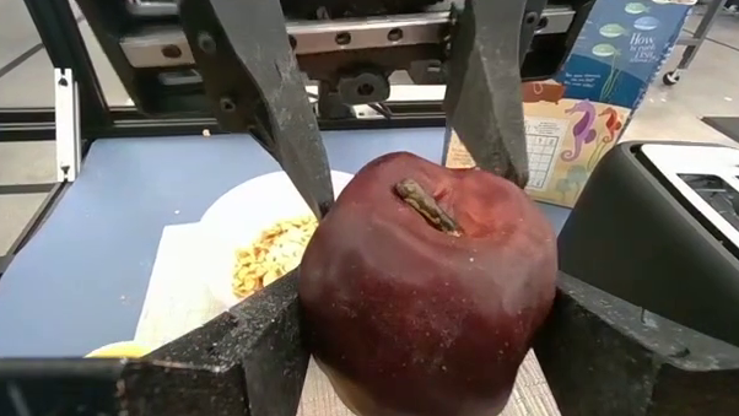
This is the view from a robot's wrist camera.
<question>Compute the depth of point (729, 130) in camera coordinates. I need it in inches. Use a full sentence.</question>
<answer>Seen from the camera, point (729, 130) lies at a depth of 99.6 inches.</answer>
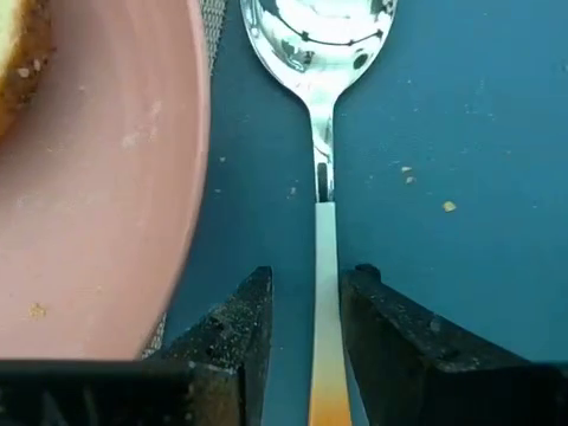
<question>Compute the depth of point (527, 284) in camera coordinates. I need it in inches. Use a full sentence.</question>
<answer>Seen from the camera, point (527, 284) lies at a depth of 4.4 inches.</answer>
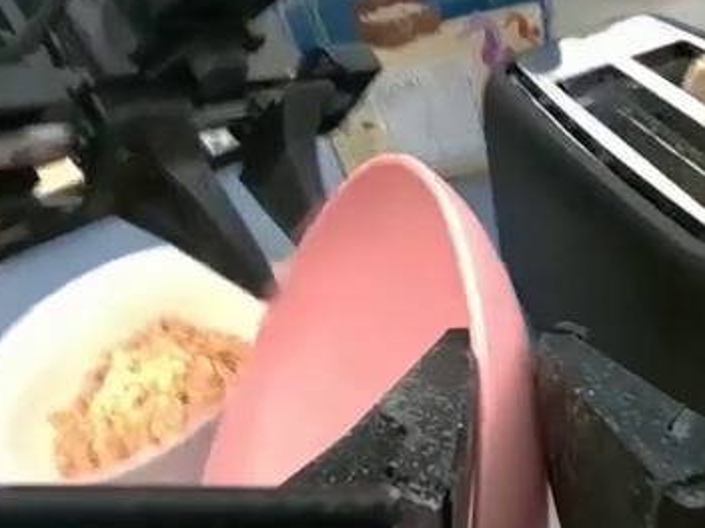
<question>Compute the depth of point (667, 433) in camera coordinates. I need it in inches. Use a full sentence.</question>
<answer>Seen from the camera, point (667, 433) lies at a depth of 2.5 inches.</answer>
